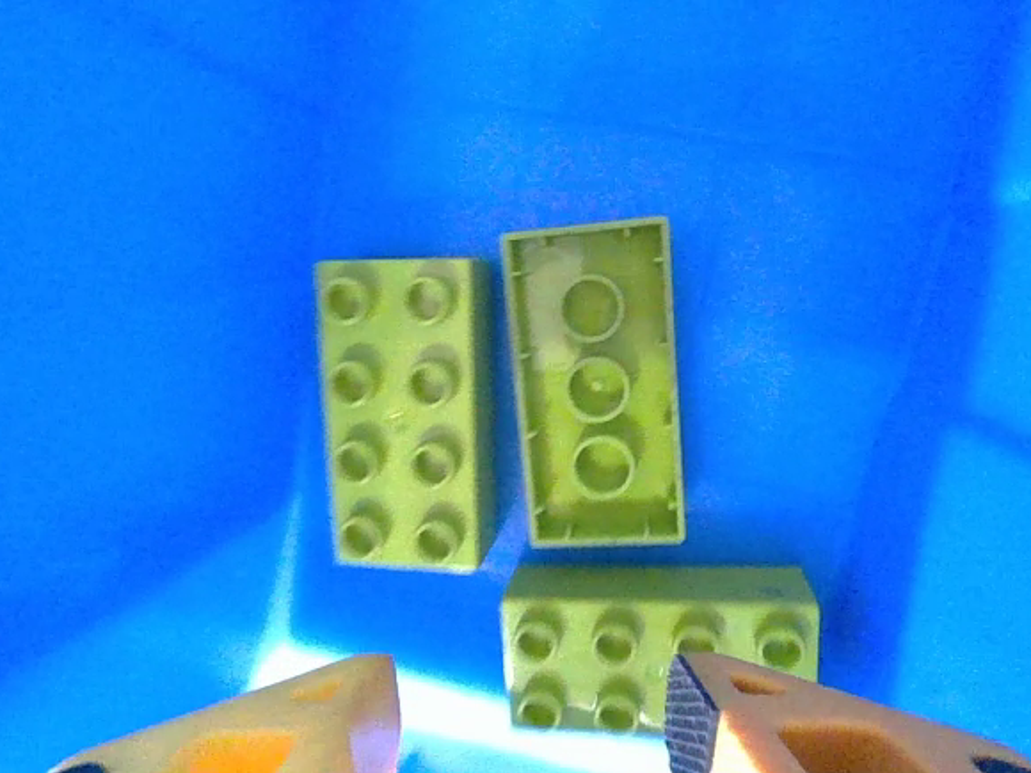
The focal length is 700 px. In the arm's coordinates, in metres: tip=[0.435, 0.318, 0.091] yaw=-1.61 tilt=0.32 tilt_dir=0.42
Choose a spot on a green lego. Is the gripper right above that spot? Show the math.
Green lego: pixel (402, 324)
Where the gripper would land: (570, 553)
Offset right in the picture ~ -0.032 m
Offset up in the picture ~ 0.048 m
Picture right, in the arm's axes = (cos(yaw), sin(yaw)) = (cos(-1.61), sin(-1.61)) = (-0.039, -0.999)
Picture up, in the arm's axes = (-sin(yaw), cos(yaw)) = (0.999, -0.039)
Move = offset right * picture right + offset up * picture up = -0.032 * (-0.039, -0.999) + 0.048 * (0.999, -0.039) = (0.049, 0.030) m
Target = tip + move = (0.435, 0.318) + (0.049, 0.030) = (0.484, 0.348) m
Length of the move = sqrt(0.049**2 + 0.030**2) = 0.057 m
Lined up (within 0.02 m)? 0.057 >= 0.02, so no
